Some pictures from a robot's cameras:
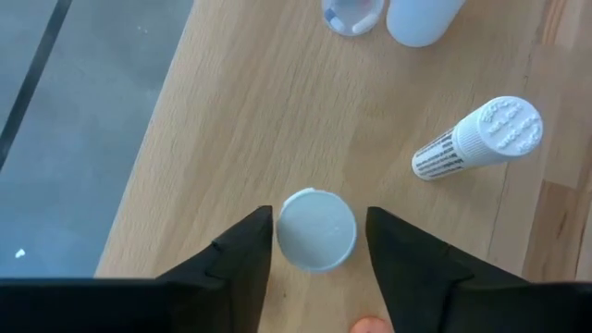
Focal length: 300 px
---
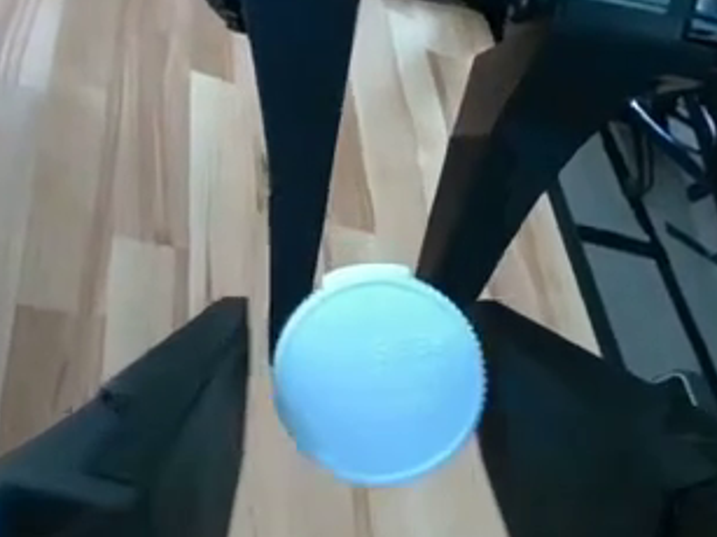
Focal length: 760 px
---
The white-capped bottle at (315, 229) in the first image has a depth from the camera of 0.095 m.
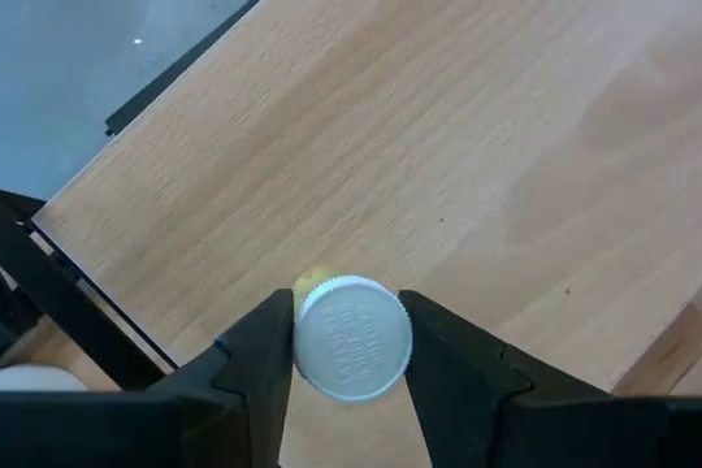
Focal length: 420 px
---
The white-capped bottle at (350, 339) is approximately 0.025 m in width.
